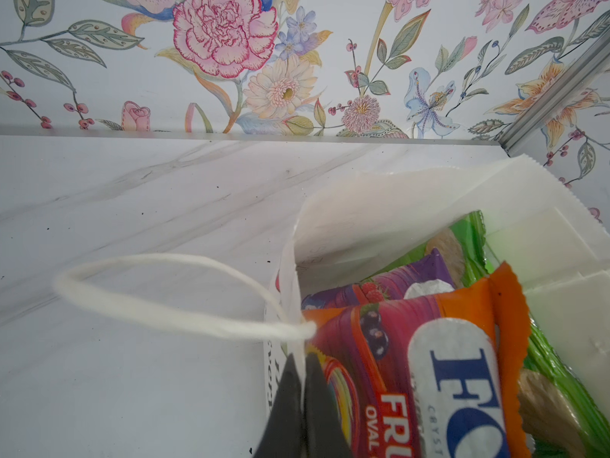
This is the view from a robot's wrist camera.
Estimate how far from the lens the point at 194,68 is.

16.7 inches

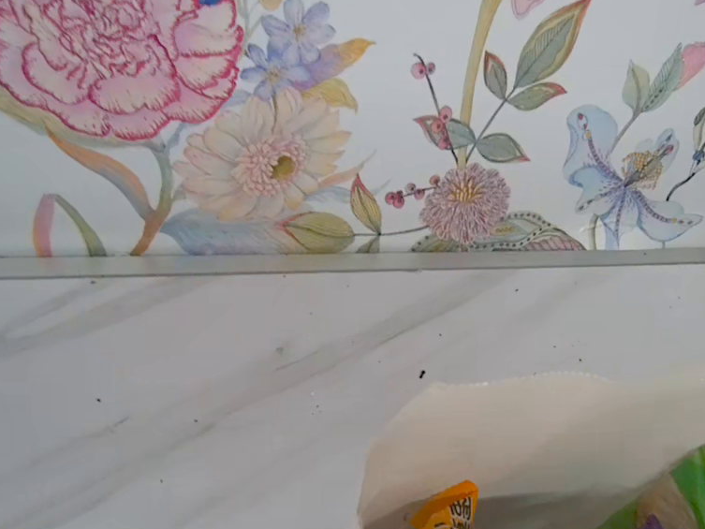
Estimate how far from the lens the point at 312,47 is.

19.4 inches

